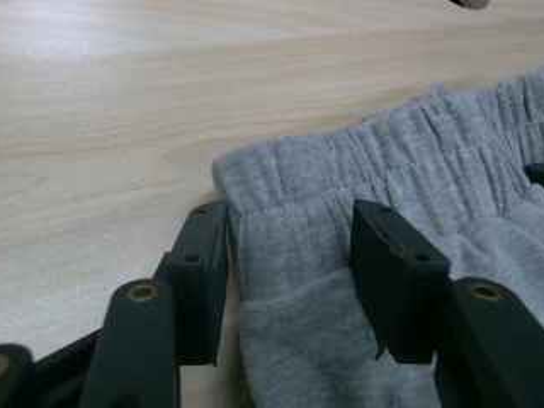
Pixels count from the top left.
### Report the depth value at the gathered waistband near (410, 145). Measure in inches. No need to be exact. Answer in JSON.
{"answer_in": 5}

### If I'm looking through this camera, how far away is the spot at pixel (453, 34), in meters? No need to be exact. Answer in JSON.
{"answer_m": 0.22}

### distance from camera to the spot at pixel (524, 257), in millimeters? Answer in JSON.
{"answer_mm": 117}

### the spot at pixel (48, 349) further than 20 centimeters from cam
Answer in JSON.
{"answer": false}

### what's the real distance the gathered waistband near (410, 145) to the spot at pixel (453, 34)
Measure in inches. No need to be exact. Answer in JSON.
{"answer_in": 5}

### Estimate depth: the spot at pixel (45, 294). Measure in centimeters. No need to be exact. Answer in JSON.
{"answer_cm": 10}

